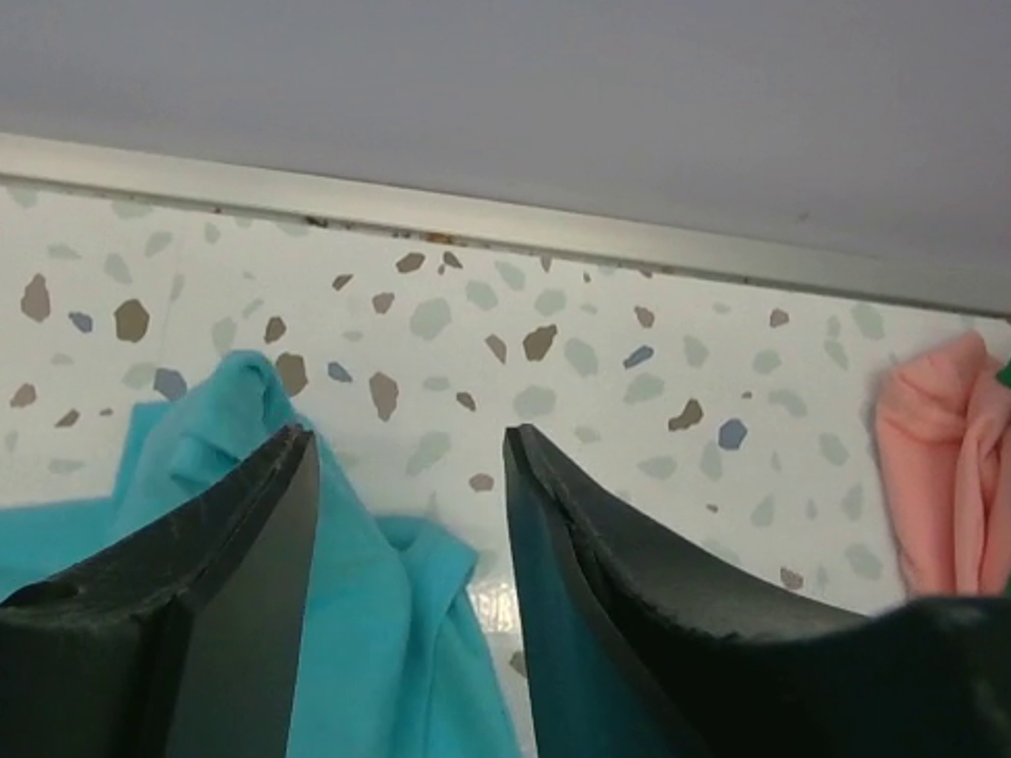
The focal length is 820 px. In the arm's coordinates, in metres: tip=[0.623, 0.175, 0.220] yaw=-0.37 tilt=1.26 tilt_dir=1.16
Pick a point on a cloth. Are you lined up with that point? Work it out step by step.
Cloth: at (953, 430)
Spot straight below the gripper: (360, 554)
Error right in the picture ≈ 0.266 m
Error up in the picture ≈ 0.059 m
Picture right, in the arm's axes = (cos(yaw), sin(yaw)) = (cos(-0.37), sin(-0.37)) = (0.932, -0.362)
Picture up, in the arm's axes = (-sin(yaw), cos(yaw)) = (0.362, 0.932)
Move = error right × picture right + error up × picture up = 0.266 × (0.932, -0.362) + 0.059 × (0.362, 0.932) = (0.269, -0.041) m
Goal = tip + move = (0.623, 0.175) + (0.269, -0.041) = (0.892, 0.134) m
Length of the move = √(0.269² + (-0.041)²) = 0.272 m
Lined up (within 0.02 m)? 0.272 ≥ 0.02, so no
